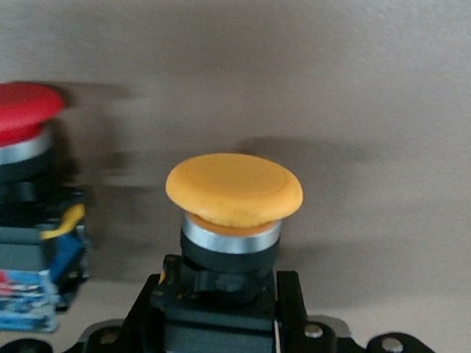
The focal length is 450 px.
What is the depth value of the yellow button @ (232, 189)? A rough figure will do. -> 12 cm or so.
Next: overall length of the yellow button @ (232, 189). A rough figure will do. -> Looks like 4 cm.
